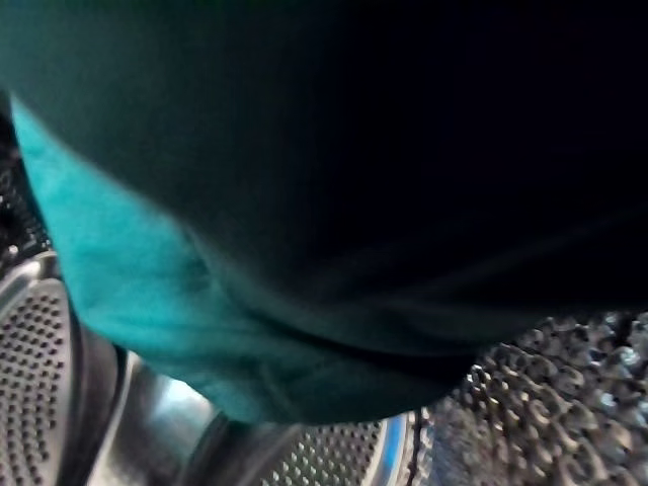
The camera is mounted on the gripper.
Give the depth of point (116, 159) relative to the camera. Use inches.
Maybe 2.9 in.
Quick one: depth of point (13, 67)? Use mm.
The depth is 70 mm.
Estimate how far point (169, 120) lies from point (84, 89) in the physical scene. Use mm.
Roughly 22 mm.
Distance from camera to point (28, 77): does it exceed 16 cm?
No.
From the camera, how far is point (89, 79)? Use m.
Approximately 0.068 m.
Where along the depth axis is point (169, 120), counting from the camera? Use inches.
2.6 in from the camera.
